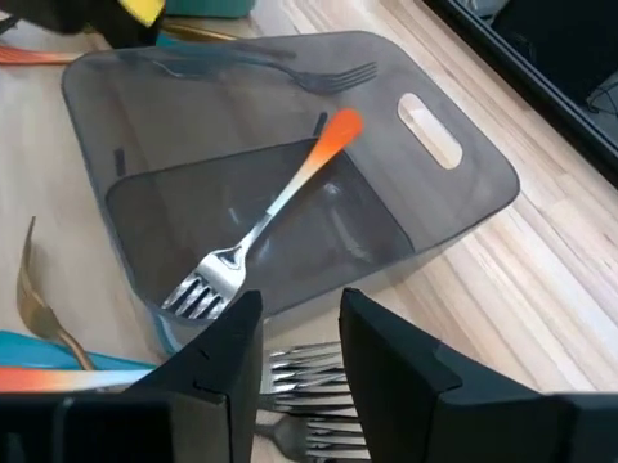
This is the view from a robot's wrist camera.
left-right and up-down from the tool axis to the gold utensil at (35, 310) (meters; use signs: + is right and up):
[-0.115, -0.044]
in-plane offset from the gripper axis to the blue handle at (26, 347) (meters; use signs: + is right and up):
[-0.118, -0.059]
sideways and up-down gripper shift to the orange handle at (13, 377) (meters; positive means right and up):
[-0.114, -0.060]
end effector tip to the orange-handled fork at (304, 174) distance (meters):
0.170
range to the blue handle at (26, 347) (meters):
0.188
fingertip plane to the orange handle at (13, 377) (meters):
0.043
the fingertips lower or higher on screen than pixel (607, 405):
higher
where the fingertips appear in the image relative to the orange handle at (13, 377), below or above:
above
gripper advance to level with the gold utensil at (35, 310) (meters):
0.069
